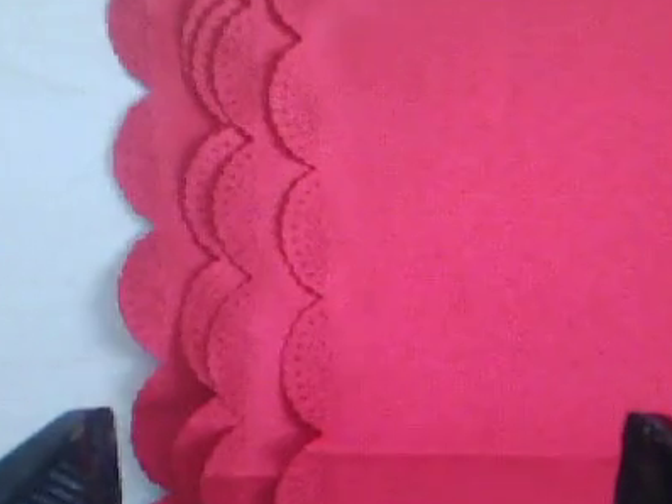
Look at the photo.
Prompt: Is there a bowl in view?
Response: No

Prompt: Give a pixel on any large bright red fabric cloth, and its distance along the optical axis in centimeters.
Response: (574, 219), 23 centimetres

